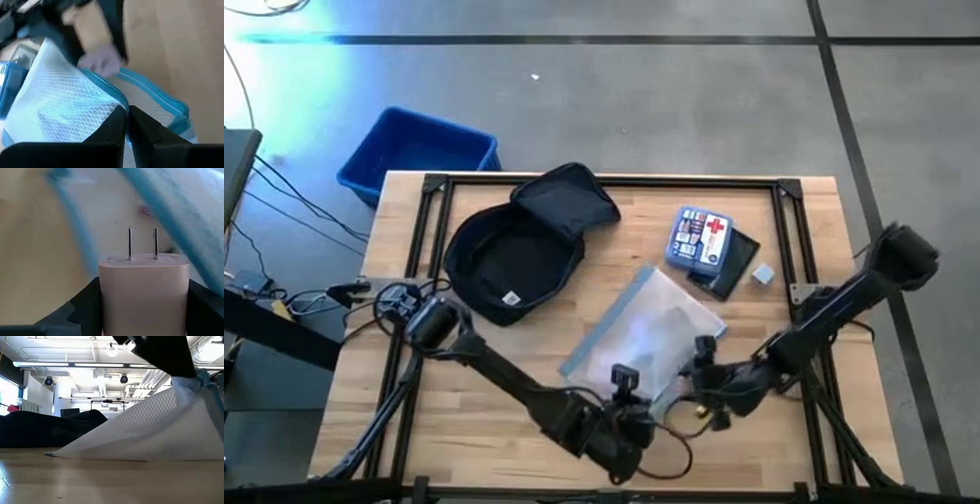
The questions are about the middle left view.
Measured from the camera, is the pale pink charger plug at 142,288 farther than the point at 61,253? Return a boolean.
False
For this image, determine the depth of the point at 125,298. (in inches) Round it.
It's roughly 3 in from the lens.
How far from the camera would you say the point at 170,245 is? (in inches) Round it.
About 7 in.
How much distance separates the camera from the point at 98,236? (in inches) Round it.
Close to 8 in.
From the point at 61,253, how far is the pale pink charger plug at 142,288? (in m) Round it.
The distance is about 0.12 m.
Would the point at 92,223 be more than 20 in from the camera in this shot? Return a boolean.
False
